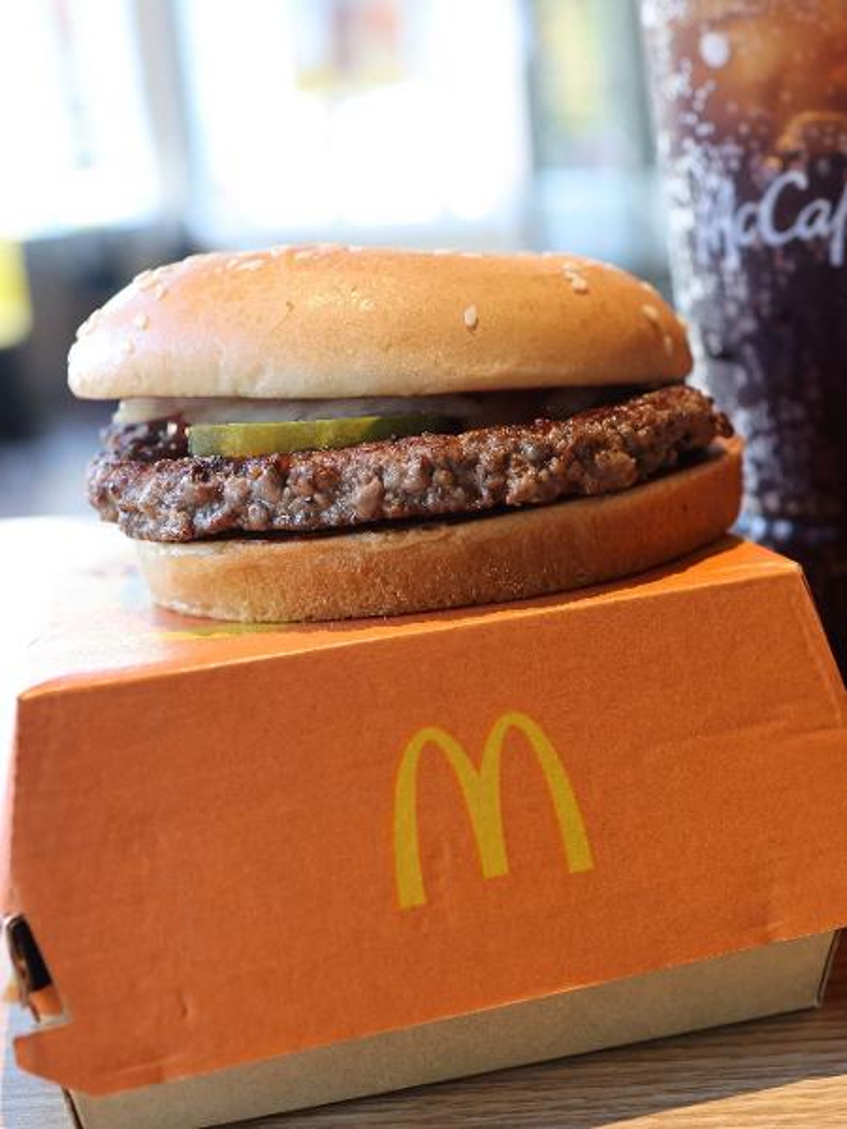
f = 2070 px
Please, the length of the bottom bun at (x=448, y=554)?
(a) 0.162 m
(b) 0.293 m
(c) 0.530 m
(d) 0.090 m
(d)
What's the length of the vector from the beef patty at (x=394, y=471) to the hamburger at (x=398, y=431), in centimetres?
1.2 cm.
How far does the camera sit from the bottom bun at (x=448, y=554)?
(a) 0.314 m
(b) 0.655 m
(a)
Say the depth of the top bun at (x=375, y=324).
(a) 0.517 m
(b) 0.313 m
(b)
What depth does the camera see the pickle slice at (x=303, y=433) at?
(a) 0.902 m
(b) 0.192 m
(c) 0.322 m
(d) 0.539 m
(c)
